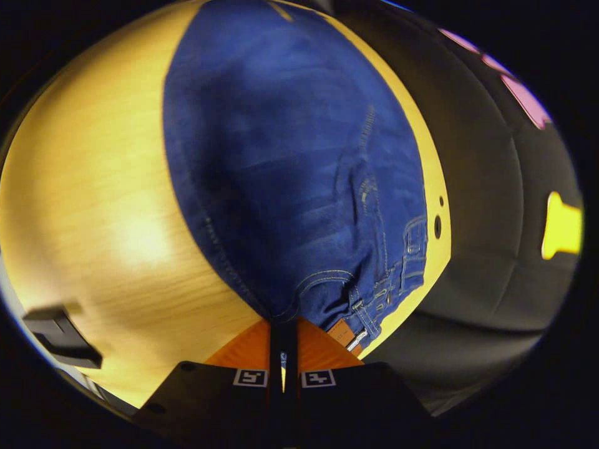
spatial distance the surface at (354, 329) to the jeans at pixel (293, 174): 6.6 in
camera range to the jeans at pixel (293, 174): 5.2 in
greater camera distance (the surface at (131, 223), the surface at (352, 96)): The surface at (352, 96)
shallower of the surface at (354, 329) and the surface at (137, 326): The surface at (137, 326)
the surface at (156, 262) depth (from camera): 3.4 in
